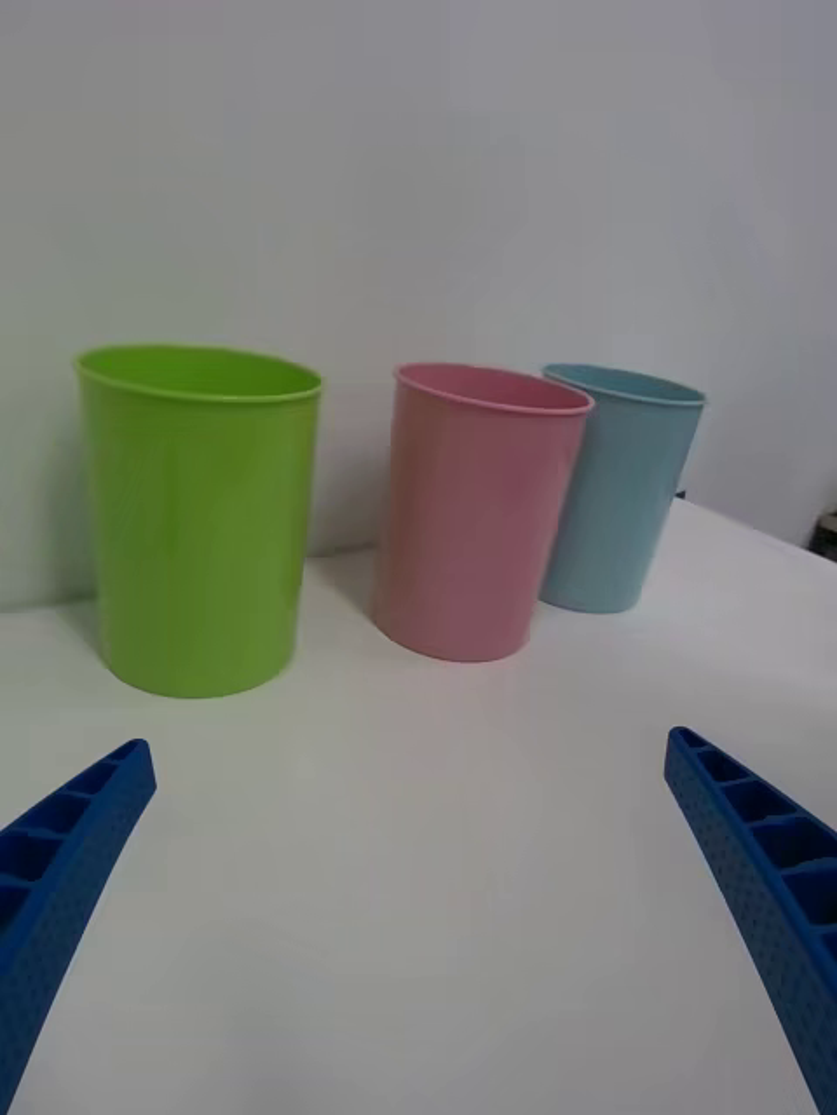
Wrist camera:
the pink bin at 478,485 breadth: 14 centimetres
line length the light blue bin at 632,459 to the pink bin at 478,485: 19 centimetres
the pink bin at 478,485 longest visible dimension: 27 centimetres
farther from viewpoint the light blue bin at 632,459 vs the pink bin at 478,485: the light blue bin
